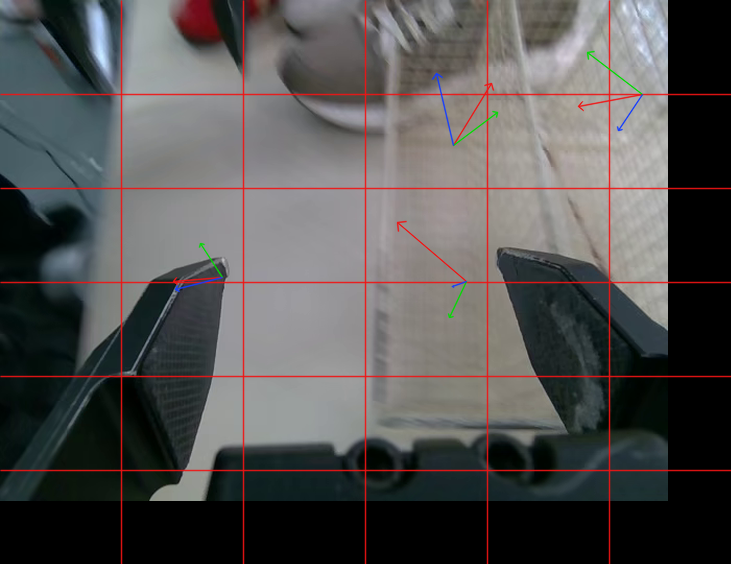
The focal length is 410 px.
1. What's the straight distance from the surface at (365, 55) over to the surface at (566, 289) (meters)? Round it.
approx. 0.28m
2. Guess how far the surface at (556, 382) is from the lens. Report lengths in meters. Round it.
approx. 0.08m
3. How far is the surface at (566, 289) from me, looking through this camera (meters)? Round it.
approx. 0.07m
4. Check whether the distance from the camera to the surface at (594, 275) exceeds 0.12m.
no
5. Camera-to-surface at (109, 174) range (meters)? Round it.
approx. 0.35m
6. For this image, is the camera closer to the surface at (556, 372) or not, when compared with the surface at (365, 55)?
yes
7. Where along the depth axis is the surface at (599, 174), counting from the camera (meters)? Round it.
approx. 0.34m
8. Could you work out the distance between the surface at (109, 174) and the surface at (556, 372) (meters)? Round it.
approx. 0.37m
